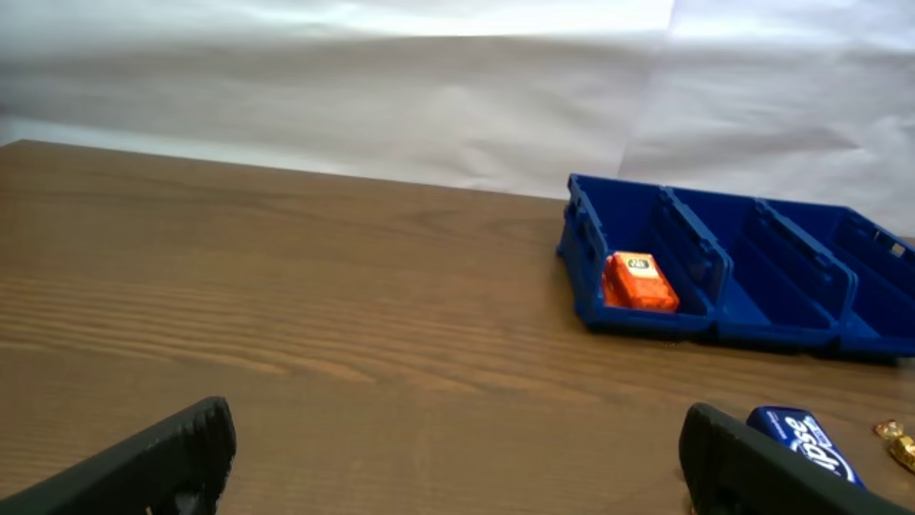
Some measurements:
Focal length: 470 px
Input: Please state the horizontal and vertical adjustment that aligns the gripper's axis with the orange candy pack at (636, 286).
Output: Right 5 inches / down 4 inches
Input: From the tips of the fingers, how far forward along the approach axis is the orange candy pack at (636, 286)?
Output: 10 inches
